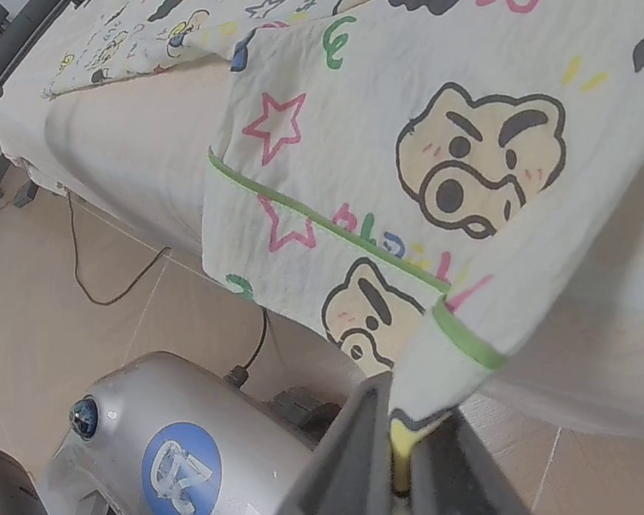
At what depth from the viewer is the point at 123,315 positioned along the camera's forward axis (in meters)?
0.895

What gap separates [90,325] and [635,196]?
1.140 meters

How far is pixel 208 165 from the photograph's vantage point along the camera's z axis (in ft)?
0.443

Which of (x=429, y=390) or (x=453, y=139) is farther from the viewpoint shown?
(x=453, y=139)

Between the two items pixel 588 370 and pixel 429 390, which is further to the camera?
pixel 588 370

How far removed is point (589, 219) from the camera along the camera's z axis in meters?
0.058

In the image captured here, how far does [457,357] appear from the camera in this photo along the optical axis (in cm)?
6.3

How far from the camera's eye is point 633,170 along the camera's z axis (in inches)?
2.23

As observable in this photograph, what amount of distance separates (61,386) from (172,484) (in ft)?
2.815

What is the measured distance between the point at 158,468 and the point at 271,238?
319 mm

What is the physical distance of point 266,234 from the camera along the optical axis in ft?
0.423

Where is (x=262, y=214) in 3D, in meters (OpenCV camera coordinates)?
(-0.020, -0.014, 0.130)

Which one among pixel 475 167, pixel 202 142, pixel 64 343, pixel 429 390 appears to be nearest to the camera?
pixel 429 390

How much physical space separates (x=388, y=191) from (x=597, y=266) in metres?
0.058

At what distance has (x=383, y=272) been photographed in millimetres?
109

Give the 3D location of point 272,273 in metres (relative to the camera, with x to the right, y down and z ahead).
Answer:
(-0.017, 0.005, 0.130)

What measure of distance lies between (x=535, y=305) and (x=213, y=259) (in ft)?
0.361

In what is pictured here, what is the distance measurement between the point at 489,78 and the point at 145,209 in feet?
0.785

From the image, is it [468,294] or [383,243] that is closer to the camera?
[468,294]

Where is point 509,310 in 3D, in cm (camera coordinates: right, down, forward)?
(3.1, 1.0, 6.0)

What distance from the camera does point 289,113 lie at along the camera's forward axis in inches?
5.10

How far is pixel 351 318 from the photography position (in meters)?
0.120

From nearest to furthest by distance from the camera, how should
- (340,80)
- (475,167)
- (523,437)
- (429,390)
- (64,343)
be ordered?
1. (429,390)
2. (475,167)
3. (340,80)
4. (523,437)
5. (64,343)
